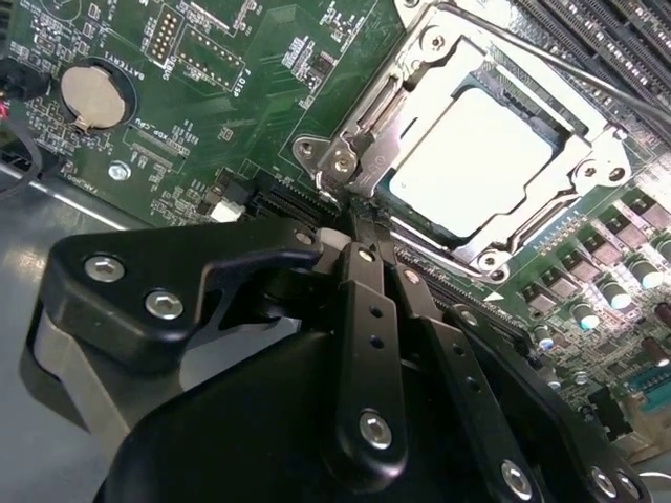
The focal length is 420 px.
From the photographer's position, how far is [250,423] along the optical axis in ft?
0.205

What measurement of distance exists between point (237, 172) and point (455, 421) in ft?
0.366

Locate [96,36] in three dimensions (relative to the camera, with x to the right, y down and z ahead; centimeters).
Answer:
(-7.3, -6.6, 12.7)

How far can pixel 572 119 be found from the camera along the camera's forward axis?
0.134m

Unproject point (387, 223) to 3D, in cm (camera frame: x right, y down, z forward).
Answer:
(1.9, -0.9, 14.7)

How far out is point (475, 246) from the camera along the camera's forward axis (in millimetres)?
157

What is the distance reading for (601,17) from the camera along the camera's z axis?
11.7cm

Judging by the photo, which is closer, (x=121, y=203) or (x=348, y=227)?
(x=348, y=227)

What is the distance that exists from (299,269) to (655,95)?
124 millimetres

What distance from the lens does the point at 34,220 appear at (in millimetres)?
140

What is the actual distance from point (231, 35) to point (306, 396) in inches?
4.26

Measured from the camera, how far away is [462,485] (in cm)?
6.6

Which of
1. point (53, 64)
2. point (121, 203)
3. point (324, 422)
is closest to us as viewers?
point (324, 422)

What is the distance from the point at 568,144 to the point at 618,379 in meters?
0.141

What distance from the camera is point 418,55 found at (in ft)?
0.398

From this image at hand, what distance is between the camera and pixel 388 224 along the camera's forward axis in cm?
14.7

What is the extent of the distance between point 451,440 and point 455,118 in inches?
3.71

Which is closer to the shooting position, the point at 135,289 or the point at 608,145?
the point at 135,289

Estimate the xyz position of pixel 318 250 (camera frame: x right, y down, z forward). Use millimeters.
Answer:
(-4, 0, 109)

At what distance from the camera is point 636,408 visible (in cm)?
20.5

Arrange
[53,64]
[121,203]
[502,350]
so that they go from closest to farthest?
1. [502,350]
2. [53,64]
3. [121,203]

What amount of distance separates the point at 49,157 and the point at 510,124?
6.16 inches

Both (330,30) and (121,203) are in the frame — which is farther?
(121,203)
